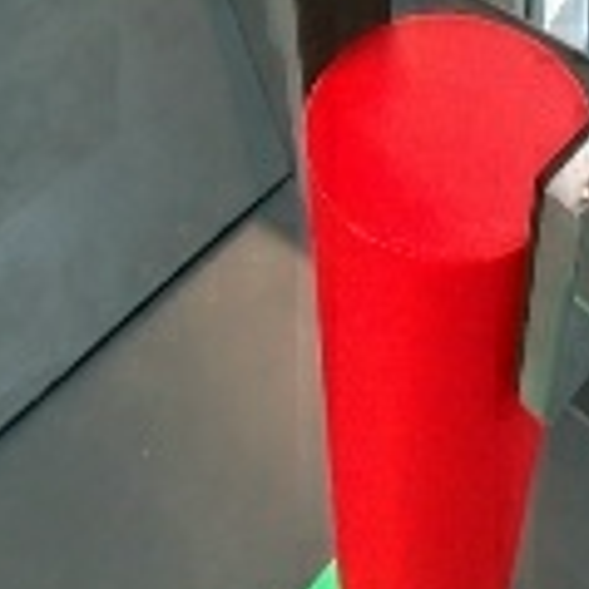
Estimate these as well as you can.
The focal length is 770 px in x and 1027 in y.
> I'm wondering how far the surface at <324, 517> is from the cylinder at <428, 363>.
32.7 centimetres.
> what depth is the cylinder at <428, 363> at
13.0 centimetres.
> From this vantage point, how far off is the surface at <32, 96>?
54.8 centimetres.
> What's the as-the-crow-flies distance from the surface at <299, 215> to the surface at <66, 314>?
17.1 centimetres.
